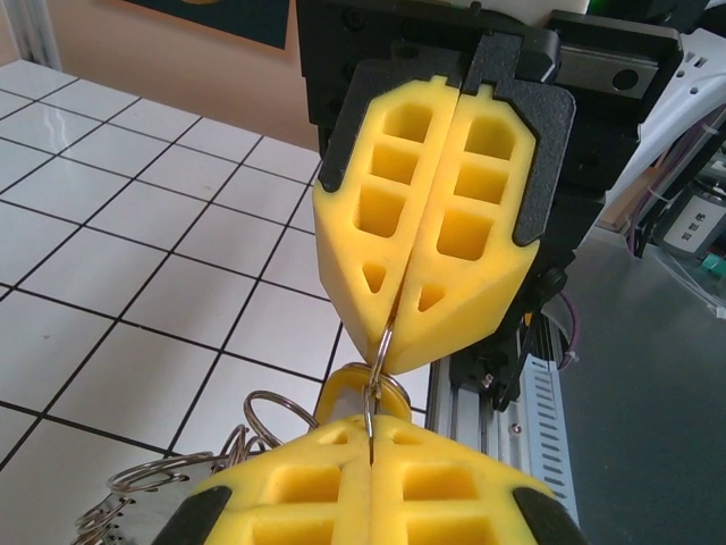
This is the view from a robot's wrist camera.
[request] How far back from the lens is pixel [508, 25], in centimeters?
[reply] Depth: 11.3 centimeters.
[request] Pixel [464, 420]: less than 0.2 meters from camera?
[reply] no
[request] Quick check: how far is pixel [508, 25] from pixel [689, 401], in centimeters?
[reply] The distance is about 55.3 centimeters.
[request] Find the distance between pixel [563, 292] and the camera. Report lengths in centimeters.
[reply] Looks like 58.8 centimeters.
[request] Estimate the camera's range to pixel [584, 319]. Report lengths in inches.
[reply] Roughly 22.1 inches from the viewpoint.
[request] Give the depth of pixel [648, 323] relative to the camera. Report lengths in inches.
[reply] The depth is 23.0 inches.
